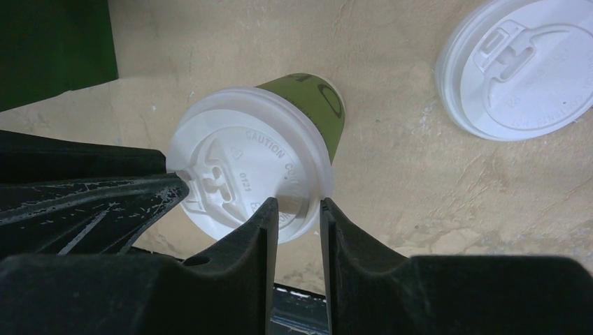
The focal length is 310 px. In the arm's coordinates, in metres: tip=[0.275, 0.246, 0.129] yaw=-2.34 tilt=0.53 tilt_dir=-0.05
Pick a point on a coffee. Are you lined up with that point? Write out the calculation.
Coffee: pixel (245, 168)
Spot straight below the gripper: (298, 203)
Gap right in the picture ≈ -0.027 m
Gap up in the picture ≈ 0.015 m
Picture right, in the arm's axes = (cos(yaw), sin(yaw)) = (cos(-2.34), sin(-2.34)) = (-0.696, -0.718)
Picture up, in the arm's axes = (-sin(yaw), cos(yaw)) = (0.718, -0.696)
Move = gap right × picture right + gap up × picture up = -0.027 × (-0.696, -0.718) + 0.015 × (0.718, -0.696) = (0.030, 0.009) m
New position = tip + move = (0.275, 0.246) + (0.030, 0.009) = (0.305, 0.255) m
Distance to move = √(0.030² + 0.009²) = 0.031 m
Lined up (within 0.02 m)? 0.031 ≥ 0.02, so no
